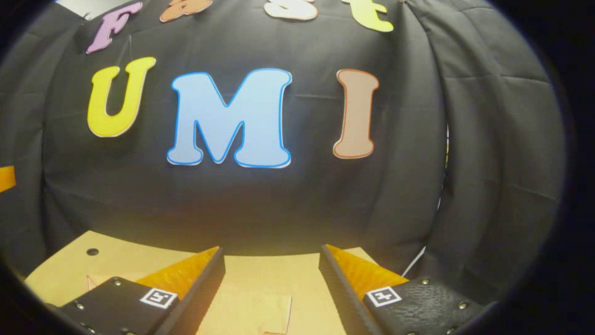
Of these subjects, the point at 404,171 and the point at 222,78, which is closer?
the point at 222,78

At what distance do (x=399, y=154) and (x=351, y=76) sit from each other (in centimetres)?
33.6

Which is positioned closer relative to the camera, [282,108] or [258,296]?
[258,296]

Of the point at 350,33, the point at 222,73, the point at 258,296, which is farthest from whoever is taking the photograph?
the point at 350,33

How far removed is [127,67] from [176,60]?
0.674 ft

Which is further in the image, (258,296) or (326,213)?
(326,213)

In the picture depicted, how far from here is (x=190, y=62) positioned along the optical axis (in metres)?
0.474

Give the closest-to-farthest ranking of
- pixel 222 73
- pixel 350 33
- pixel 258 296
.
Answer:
pixel 258 296, pixel 222 73, pixel 350 33

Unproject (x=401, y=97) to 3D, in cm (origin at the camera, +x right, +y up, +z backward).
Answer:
(38.6, 27.9, -60.7)

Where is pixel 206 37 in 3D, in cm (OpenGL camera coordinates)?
(-28.7, 49.9, -47.5)

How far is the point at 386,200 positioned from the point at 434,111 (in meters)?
0.435

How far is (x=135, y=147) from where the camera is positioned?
1.483 feet

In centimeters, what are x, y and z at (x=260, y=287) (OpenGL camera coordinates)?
(-8.9, -37.7, -44.7)

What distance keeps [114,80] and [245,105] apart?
53.4 cm

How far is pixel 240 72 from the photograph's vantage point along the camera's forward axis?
0.508 meters

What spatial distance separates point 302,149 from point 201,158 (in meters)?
0.287

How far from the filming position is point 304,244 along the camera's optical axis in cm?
62.9

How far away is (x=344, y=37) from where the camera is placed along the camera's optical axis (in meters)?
0.562

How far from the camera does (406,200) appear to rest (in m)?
0.625

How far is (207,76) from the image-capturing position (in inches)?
19.03

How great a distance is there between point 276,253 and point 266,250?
0.137 feet

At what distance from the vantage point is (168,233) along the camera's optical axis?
51.8 cm

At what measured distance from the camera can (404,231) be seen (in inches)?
24.57
